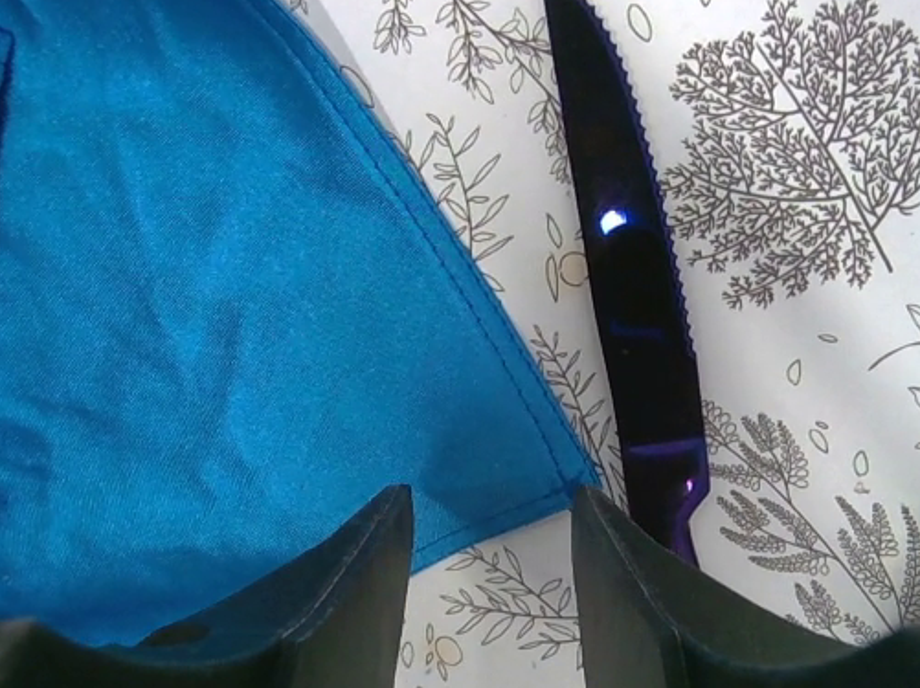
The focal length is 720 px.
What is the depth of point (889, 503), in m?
0.157
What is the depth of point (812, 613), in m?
0.164
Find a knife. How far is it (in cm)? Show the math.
Position in the image: (636, 290)
Endpoints: (588, 267), (672, 253)
Span in the image = sqrt((672 - 588)^2 + (267 - 253)^2) = 85 px
Physical span ≈ 1.8 cm
Distance = focal length * physical span / span in the image = 720 * 1.8 / 85 = 15.2 cm
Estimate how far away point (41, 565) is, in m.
0.197
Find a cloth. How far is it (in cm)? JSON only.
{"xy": [241, 332], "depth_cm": 17.7}
